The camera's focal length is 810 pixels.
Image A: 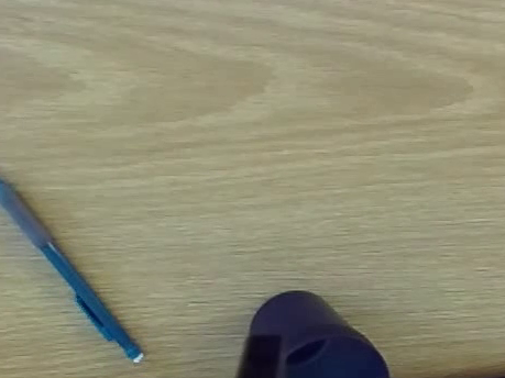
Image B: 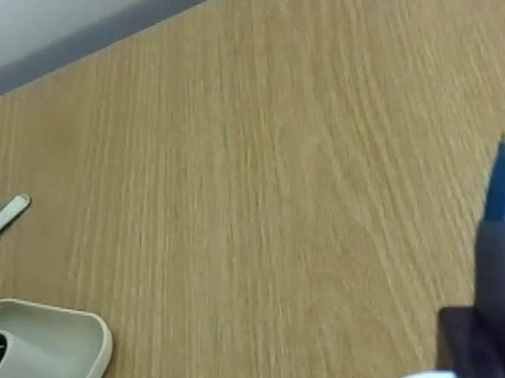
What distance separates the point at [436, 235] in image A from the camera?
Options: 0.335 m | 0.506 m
0.506 m
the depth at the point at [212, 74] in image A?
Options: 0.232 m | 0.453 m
0.453 m
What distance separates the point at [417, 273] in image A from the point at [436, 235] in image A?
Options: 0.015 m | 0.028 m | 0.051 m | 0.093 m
0.028 m
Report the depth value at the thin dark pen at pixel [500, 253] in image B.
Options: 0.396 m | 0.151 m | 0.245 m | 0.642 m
0.151 m
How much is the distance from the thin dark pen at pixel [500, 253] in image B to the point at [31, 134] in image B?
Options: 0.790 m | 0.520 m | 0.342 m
0.520 m
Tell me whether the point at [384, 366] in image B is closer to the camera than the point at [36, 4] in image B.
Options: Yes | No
Yes
